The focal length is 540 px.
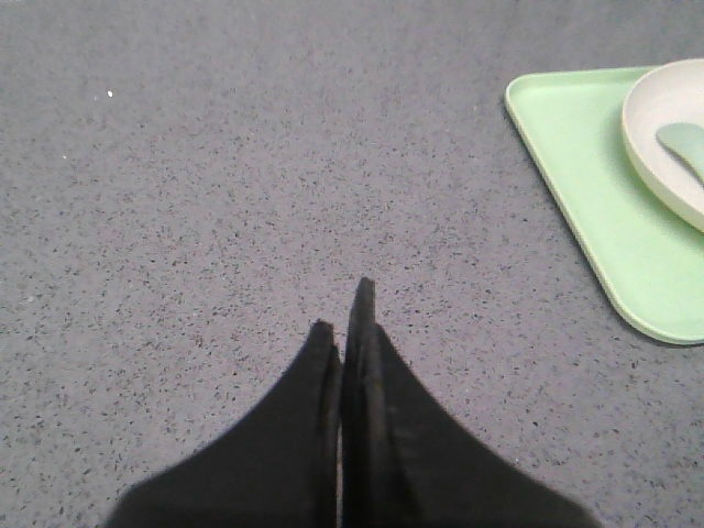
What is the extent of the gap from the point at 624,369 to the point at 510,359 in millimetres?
63

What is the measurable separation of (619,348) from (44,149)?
1.417ft

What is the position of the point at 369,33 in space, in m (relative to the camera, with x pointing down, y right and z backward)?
(-0.213, 0.017, -0.561)

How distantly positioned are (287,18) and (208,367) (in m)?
0.412

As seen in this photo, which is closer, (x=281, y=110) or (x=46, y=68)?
(x=281, y=110)

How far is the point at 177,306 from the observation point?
1.081 feet

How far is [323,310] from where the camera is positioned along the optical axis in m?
0.330

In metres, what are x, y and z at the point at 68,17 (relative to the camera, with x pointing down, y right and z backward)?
(-0.231, -0.294, -0.564)

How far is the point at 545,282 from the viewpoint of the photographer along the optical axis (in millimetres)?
349

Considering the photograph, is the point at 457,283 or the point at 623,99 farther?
the point at 623,99

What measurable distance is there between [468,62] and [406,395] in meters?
0.494

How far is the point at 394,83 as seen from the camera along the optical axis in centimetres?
50.1

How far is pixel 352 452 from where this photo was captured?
98 millimetres

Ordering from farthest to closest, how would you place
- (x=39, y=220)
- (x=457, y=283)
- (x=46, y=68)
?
(x=46, y=68) → (x=39, y=220) → (x=457, y=283)

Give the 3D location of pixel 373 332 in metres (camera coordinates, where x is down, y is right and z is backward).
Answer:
(0.019, 0.004, -0.112)

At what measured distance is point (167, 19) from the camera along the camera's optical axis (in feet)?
1.862

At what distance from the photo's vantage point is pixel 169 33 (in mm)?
547

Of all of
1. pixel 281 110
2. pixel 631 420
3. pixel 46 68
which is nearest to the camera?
pixel 631 420

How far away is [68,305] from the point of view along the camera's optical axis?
328 mm

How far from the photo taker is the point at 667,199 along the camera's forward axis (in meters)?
0.372

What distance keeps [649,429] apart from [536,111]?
0.279m

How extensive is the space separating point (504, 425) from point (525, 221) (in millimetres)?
155

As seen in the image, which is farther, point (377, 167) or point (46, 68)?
point (46, 68)
